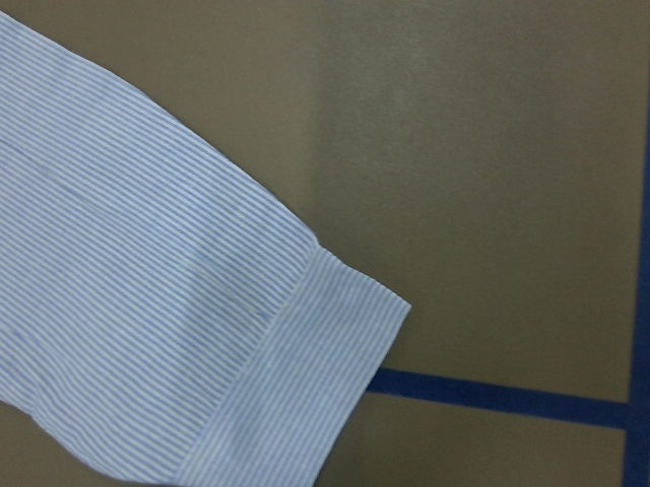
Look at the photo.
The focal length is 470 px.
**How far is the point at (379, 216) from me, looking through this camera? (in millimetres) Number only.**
182

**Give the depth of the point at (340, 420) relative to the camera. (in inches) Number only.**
6.8

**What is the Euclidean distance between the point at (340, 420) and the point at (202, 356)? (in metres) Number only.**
0.058

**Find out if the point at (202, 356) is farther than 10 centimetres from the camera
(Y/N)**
Y

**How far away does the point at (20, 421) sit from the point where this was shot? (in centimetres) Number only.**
18.6

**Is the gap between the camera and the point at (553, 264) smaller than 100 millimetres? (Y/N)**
N

